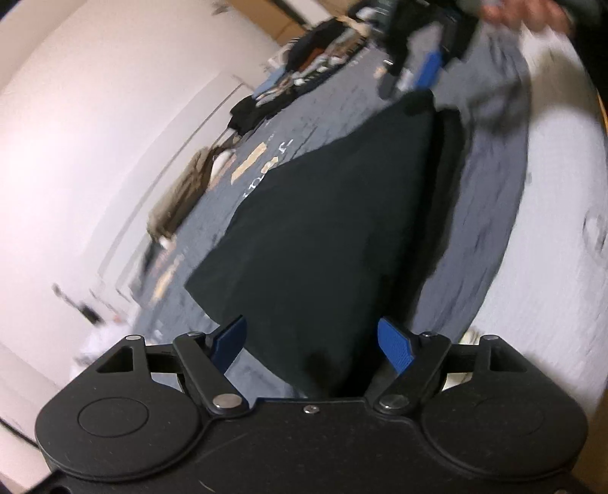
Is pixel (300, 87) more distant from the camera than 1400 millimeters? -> No.
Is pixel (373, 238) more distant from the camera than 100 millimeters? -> Yes.
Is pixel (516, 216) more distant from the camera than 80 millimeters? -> Yes.
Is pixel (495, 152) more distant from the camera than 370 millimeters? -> No.
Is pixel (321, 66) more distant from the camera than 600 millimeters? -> Yes.
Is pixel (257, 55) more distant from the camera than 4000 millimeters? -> No.
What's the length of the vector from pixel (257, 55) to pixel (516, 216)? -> 2356 millimeters.
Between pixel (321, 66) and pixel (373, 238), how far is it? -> 1001 millimeters.
